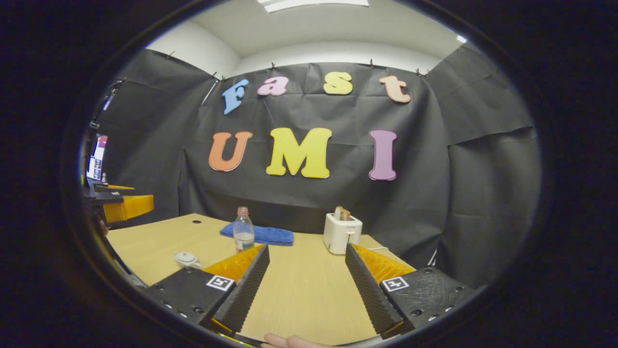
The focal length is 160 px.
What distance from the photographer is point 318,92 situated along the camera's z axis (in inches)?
34.75

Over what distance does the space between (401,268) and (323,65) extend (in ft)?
4.381

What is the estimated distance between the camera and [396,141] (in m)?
0.688

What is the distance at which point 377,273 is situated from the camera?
0.080 metres

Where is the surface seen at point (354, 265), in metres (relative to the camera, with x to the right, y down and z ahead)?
(0.038, 0.084, 0.108)

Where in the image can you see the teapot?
[187,259]

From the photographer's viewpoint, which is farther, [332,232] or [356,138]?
[356,138]

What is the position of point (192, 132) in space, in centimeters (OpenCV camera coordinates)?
(-106.3, -47.1, 105.7)

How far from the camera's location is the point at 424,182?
0.625 metres

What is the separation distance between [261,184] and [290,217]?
0.269 metres

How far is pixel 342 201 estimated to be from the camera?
0.781 m

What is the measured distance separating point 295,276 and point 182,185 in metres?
1.208

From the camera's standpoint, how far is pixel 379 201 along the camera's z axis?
735mm

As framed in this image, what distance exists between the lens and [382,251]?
1.844 feet

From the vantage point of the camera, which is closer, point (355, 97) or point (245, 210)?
point (245, 210)

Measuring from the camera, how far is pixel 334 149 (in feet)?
2.649

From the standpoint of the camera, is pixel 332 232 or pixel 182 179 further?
pixel 182 179

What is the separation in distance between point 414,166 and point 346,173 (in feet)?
1.204
